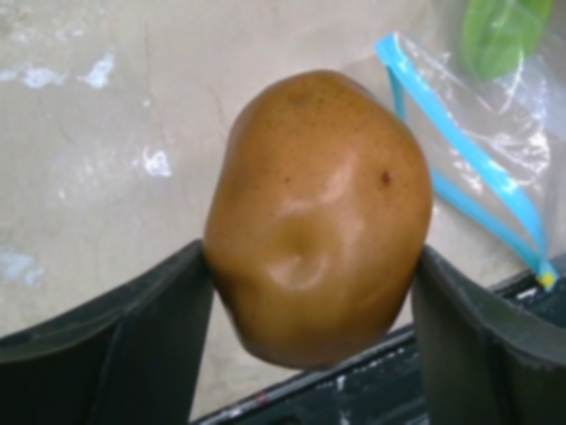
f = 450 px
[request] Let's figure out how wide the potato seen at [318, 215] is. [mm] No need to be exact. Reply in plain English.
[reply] The potato seen at [318, 215] is approximately 61 mm in width.
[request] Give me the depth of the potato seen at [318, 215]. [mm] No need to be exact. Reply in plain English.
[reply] In this image, the depth of the potato seen at [318, 215] is roughly 115 mm.
